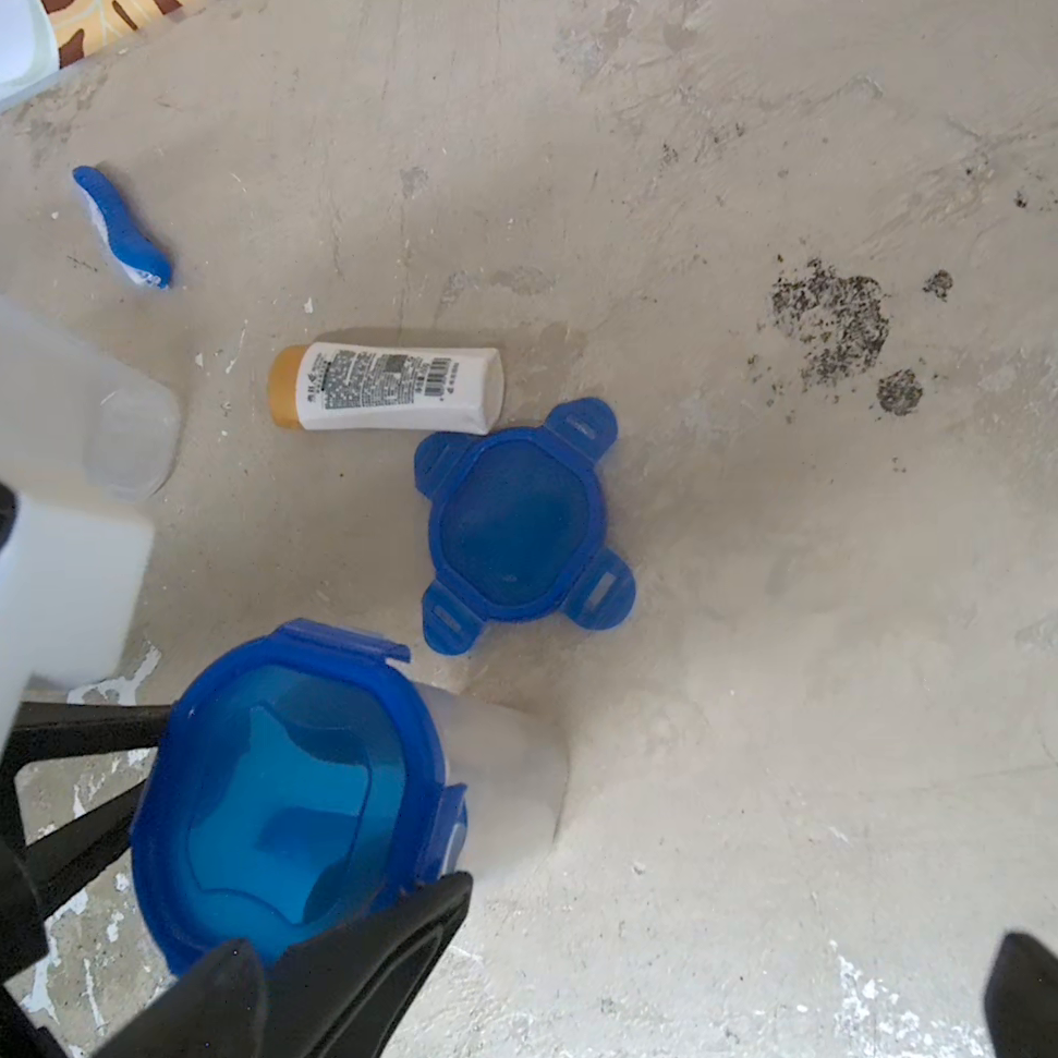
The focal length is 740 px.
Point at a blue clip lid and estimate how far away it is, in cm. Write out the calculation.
Position in the image: (290, 805)
Opposite edges: (132, 859), (434, 723)
Size in the image = √((434 − 132)² + (859 − 723)²) = 331 px
Real size ≈ 8.7 cm
Distance from the camera = focal length × real size / size in the image = 740 × 8.7 / 331 = 19.5 cm
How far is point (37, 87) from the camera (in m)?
0.502
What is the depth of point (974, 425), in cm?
30.4
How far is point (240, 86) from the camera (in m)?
0.446
